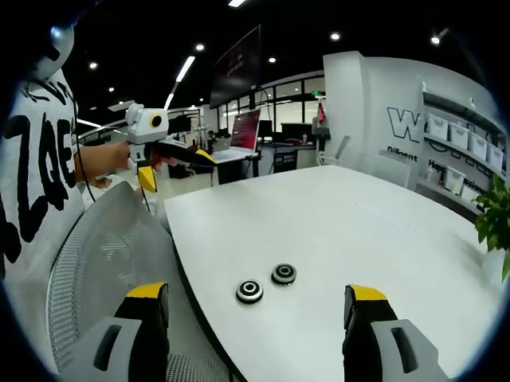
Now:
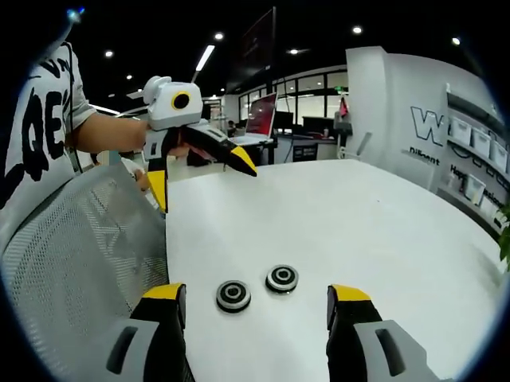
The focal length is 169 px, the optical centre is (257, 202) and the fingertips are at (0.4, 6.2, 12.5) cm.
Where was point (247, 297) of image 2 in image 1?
[260, 290]
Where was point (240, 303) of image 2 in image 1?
[256, 295]
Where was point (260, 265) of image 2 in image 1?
[265, 264]
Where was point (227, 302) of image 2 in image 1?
[246, 295]
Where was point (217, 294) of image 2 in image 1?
[237, 289]
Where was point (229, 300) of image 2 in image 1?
[247, 294]
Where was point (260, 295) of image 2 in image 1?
[268, 288]
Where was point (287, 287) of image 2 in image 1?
[288, 280]
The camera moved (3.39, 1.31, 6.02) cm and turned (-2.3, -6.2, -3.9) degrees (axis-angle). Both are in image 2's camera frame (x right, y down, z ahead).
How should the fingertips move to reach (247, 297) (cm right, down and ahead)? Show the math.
Same point in image 1: (260, 290)
Lens distortion: too large to triangulate
Estimated depth: about 17.8 cm
Right of the camera: about -1.2 cm
Down from the camera: about 11.2 cm
From the fingertips = (right, down, depth) - fingertips = (-1.2, 11.2, 17.8) - (0.4, 6.2, 12.5) = (-1.6, 5.0, 5.3) cm
Between the fingers? no
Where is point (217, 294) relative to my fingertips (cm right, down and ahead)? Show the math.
Same point in image 1: (237, 289)
Lens distortion: large, but it mostly cancels out here
With the camera's turn undone = (237, 289) rotated by (2.3, 6.2, 3.9) degrees = (250, 279)
Shift in x = 250 - 217 = 33 px
Pixels from centre = 250 - 257 = -7 px
Depth = (focal length * move right - pixels from centre * move ahead) / shift = (169 * 3.39 - (-7) * 6.02) / 33 = (572.91 - (-42.14)) / 33 = 615.05 / 33 = 18.6 cm
Right of the camera: about -4.9 cm
Down from the camera: about 11.5 cm
From the fingertips = (right, down, depth) - fingertips = (-4.9, 11.5, 18.6) - (0.4, 6.2, 12.5) = (-5.3, 5.3, 6.1) cm
Between the fingers? no
